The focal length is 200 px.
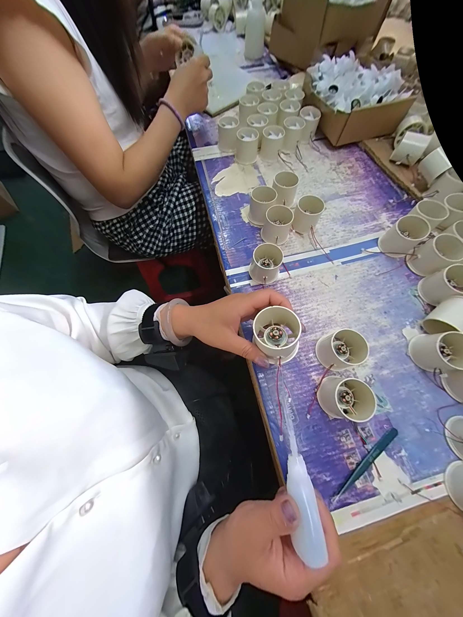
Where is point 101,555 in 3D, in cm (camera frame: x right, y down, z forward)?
(-10.2, 19.3, 15.3)

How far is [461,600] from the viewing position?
8.50 inches

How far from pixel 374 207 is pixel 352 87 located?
0.321m

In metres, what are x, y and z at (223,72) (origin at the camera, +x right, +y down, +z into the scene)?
(-0.026, -0.797, 0.659)

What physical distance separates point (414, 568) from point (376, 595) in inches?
2.16

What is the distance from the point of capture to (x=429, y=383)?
29.7 cm

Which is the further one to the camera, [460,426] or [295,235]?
[295,235]

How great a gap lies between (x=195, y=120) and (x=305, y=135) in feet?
0.981

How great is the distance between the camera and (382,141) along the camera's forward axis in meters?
0.486

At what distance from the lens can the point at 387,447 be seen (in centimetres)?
26.8

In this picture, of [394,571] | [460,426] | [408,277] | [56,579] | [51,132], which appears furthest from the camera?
[51,132]

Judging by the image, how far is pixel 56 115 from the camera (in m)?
0.360

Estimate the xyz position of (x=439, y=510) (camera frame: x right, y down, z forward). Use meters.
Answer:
(0.259, 0.252, 0.244)

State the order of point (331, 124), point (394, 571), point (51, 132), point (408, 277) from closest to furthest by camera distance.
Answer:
point (394, 571), point (408, 277), point (51, 132), point (331, 124)

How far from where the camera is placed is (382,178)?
45.9 centimetres

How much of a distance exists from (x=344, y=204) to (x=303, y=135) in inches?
8.68

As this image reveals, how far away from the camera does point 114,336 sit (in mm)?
289

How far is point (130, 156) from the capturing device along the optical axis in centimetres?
41.1

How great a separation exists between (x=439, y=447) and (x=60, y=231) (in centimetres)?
200.1

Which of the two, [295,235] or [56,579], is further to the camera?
[295,235]

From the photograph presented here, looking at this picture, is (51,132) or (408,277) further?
(51,132)

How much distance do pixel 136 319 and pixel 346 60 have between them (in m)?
0.780

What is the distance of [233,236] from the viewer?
1.325ft
